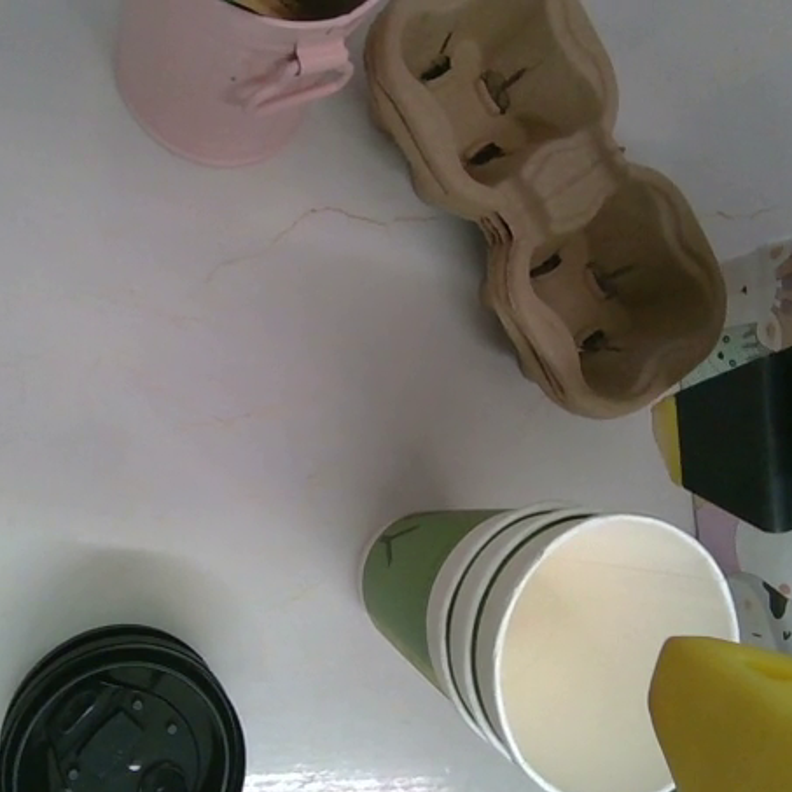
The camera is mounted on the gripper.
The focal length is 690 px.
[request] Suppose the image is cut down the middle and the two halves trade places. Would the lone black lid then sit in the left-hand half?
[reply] no
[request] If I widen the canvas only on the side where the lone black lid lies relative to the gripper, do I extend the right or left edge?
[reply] left
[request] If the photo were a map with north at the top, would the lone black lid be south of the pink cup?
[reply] yes
